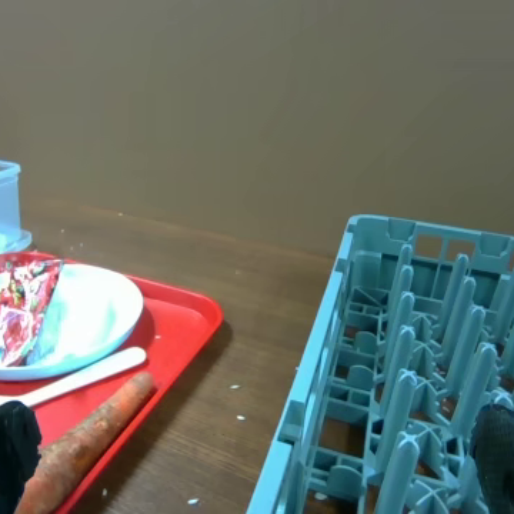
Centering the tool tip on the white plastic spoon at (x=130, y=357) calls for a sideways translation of 4.3in to the left.
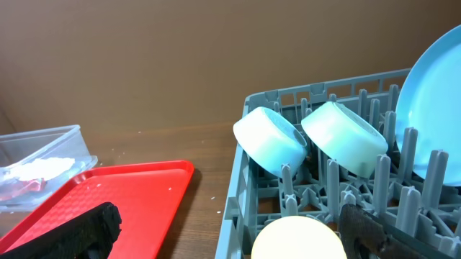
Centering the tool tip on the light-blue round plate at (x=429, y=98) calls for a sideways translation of 11.0in to the right.
